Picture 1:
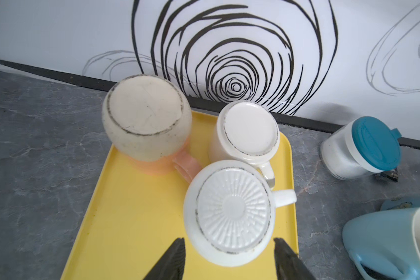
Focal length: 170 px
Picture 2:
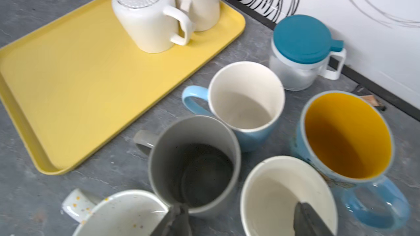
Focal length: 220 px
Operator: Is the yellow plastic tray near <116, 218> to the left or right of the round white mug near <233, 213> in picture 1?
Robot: left
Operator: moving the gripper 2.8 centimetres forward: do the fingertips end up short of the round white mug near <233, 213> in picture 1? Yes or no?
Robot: yes
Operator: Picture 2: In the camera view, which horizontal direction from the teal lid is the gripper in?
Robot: left
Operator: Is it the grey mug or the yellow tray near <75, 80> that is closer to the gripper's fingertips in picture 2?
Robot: the grey mug
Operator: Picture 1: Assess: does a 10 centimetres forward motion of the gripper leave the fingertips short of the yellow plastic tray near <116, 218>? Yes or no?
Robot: no
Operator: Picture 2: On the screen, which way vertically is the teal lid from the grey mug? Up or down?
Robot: up
